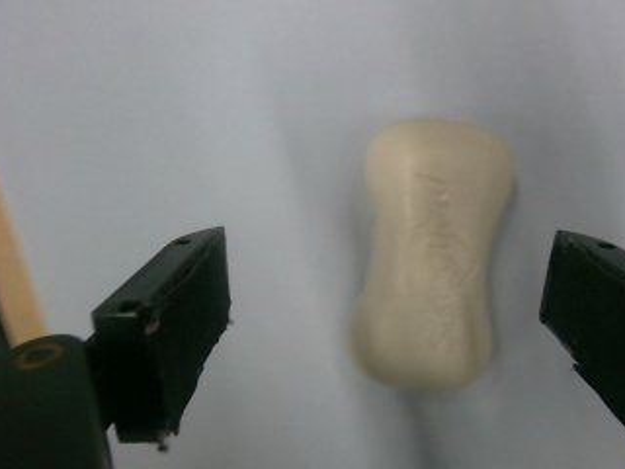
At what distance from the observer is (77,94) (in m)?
0.175

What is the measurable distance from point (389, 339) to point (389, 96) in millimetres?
92

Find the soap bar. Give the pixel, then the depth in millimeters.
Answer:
[436,255], 136 millimeters

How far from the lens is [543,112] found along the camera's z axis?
0.525ft

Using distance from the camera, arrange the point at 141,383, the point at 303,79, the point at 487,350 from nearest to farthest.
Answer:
the point at 141,383 < the point at 487,350 < the point at 303,79

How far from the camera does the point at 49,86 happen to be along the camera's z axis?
17.6 cm

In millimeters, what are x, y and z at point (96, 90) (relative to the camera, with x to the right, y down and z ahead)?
(-86, -57, 174)

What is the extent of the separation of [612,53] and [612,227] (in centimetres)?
6.8

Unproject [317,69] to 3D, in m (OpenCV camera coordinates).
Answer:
(0.002, -0.065, 0.166)

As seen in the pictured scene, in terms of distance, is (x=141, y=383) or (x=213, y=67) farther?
(x=213, y=67)

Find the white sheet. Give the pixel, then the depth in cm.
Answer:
(223, 96), 17.0 cm

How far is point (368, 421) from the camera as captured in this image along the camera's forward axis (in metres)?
0.176

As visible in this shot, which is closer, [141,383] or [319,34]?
[141,383]

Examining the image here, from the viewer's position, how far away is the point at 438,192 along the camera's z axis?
0.439ft

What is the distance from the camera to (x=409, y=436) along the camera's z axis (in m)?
0.175

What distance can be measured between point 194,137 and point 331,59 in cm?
6.2

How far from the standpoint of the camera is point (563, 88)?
0.520 feet

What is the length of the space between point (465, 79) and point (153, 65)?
123 millimetres

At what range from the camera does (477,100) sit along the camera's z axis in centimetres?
16.2
